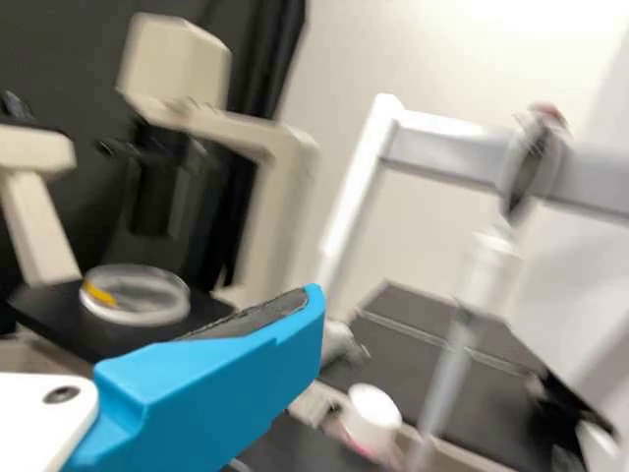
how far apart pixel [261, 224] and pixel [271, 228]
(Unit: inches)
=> 0.3 inches
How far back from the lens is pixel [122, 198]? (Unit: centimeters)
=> 94.6 centimeters
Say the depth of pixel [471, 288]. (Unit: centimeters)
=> 35.0 centimeters
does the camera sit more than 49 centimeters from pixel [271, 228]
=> No
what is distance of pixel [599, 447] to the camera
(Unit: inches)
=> 14.0 inches
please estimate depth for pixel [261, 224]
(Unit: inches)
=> 14.0 inches
